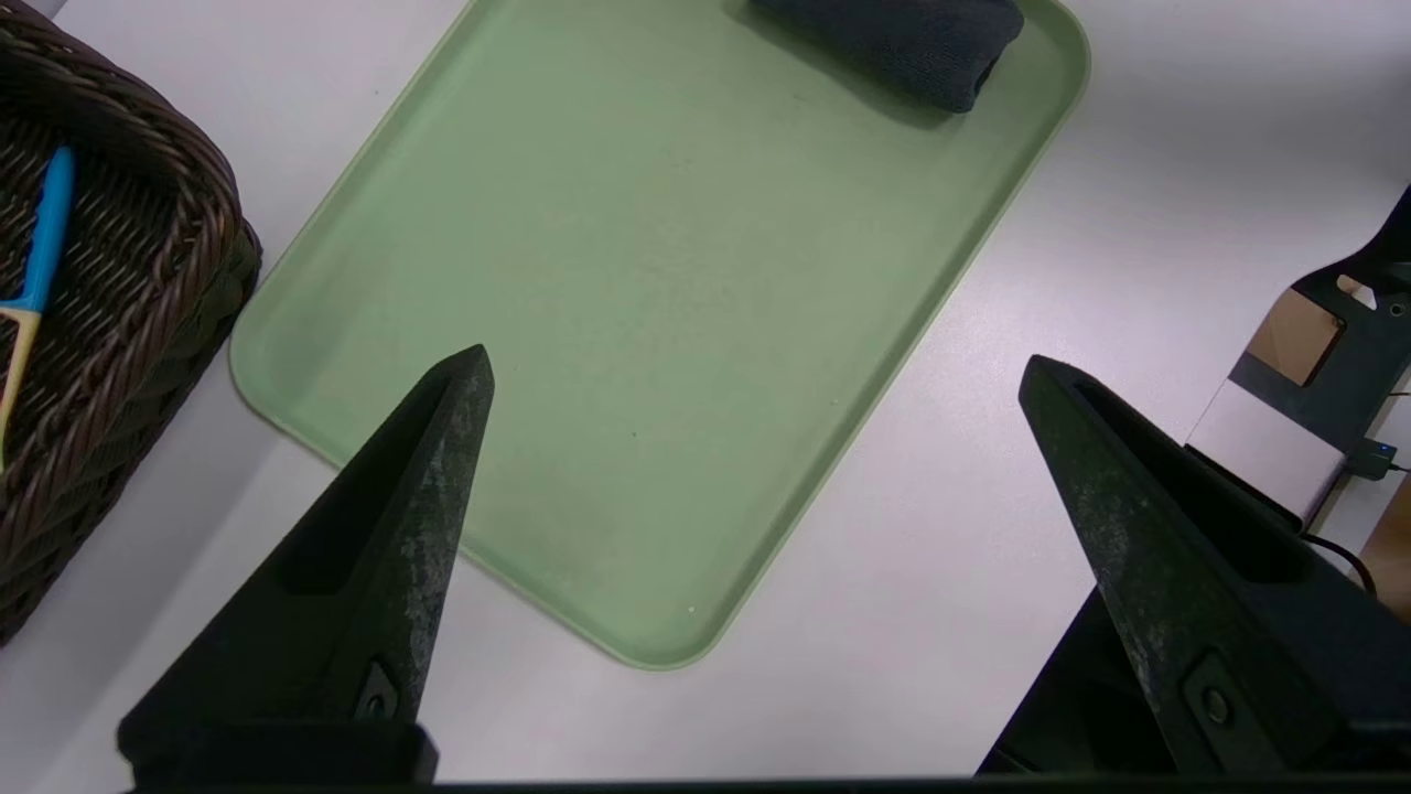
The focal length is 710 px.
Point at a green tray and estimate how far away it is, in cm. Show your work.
Pixel: (644, 202)
Opposite edges: (430, 57), (895, 370)
Span in pixels = sqrt((895 - 430)**2 + (370 - 57)**2) = 561 px
Physical span ~ 27.4 cm
Depth = focal length * physical span / span in pixels = 710 * 27.4 / 561 = 34.7 cm
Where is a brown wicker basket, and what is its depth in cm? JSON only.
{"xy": [154, 282], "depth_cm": 24.4}
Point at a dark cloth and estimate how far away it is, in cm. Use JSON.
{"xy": [928, 42], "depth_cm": 31.7}
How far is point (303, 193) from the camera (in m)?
0.347
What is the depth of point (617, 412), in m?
0.343
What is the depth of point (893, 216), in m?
0.351
